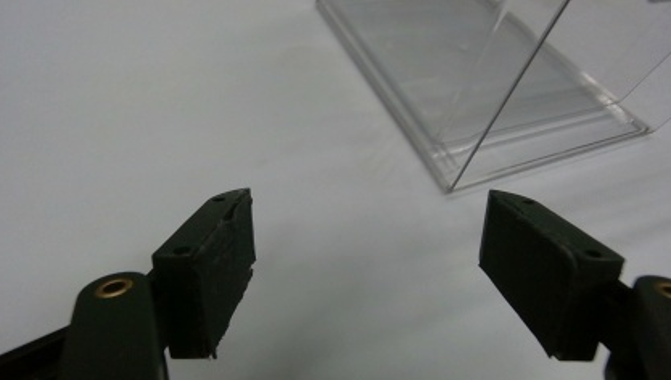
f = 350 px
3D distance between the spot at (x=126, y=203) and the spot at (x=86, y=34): 13.6 cm
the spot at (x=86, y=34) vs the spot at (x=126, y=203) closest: The spot at (x=126, y=203)
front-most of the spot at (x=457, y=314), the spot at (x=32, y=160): The spot at (x=457, y=314)
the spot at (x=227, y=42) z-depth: 22.4 cm
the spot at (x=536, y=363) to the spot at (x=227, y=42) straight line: 23.4 cm
